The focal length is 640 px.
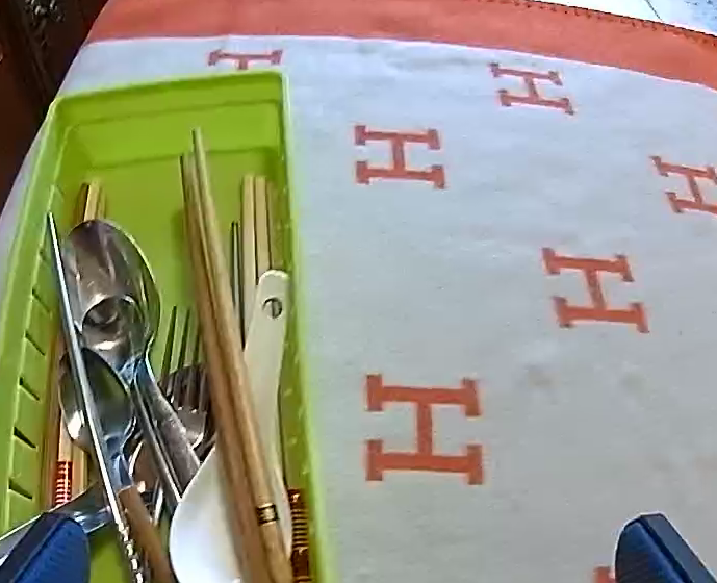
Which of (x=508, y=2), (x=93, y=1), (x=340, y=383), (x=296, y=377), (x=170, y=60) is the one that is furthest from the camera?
(x=93, y=1)

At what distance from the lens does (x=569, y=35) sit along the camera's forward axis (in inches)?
16.22

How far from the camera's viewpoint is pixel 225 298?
0.232 m

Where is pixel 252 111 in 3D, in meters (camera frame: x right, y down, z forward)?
(-0.052, -0.090, 0.308)

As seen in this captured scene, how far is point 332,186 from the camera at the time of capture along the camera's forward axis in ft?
1.038

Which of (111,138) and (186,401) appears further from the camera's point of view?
(111,138)

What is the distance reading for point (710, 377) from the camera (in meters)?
0.266

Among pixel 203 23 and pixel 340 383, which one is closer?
pixel 340 383

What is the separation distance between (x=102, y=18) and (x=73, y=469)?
1.083 ft

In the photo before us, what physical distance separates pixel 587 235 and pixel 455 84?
0.414 feet

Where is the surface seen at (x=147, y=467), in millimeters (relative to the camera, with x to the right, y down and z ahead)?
(-78, 65, 222)

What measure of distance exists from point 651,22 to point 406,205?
11.79 inches

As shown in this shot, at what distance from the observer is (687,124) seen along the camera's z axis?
0.369 m

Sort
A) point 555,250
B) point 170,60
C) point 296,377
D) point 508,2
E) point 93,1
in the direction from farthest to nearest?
point 93,1 > point 508,2 > point 170,60 > point 555,250 > point 296,377

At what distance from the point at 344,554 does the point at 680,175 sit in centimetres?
28.4

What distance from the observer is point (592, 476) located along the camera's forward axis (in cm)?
23.9

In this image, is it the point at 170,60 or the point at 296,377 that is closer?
the point at 296,377

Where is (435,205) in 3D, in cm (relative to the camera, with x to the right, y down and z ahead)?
(3.8, -4.3, 31.3)

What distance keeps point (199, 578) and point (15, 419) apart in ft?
0.298

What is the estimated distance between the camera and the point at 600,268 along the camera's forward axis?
298 mm

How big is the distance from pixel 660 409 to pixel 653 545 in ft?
0.594

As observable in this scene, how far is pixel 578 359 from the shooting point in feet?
0.881

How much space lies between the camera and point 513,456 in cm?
24.3
